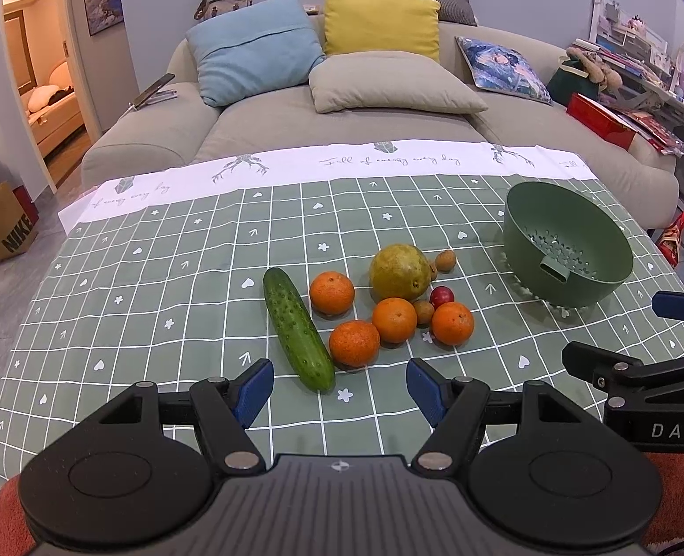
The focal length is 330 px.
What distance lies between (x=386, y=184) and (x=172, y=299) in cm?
37.0

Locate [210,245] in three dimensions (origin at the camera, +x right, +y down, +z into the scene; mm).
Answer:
(-181, -46, 429)

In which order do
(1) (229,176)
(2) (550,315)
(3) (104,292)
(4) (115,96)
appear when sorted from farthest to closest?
1. (4) (115,96)
2. (1) (229,176)
3. (3) (104,292)
4. (2) (550,315)

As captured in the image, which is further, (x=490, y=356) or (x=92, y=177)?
(x=92, y=177)

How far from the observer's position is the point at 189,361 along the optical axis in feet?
1.00

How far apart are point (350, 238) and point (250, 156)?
0.33 metres

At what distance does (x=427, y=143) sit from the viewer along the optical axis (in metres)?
0.64

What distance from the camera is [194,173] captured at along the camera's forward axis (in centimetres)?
58.7

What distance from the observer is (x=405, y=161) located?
23.04 inches

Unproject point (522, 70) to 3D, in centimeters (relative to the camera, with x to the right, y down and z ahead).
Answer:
(67.3, -78.1, 91.3)

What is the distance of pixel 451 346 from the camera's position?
318mm

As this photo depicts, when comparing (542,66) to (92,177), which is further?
(542,66)

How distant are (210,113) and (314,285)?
0.83 meters

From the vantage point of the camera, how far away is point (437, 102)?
2.378 feet

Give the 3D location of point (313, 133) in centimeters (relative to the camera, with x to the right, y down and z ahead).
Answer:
(-6.3, -32.1, 68.0)

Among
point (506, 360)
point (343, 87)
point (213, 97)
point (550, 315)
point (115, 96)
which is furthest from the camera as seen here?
point (115, 96)

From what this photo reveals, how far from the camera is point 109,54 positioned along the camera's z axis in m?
1.61

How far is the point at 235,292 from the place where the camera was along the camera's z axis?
36.9 cm

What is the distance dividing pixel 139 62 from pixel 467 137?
1.46m

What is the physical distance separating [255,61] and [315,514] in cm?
115.3

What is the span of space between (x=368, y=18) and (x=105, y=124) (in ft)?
8.06

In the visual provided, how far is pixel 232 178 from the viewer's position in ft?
1.84

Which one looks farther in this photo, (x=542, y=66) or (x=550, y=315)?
(x=542, y=66)
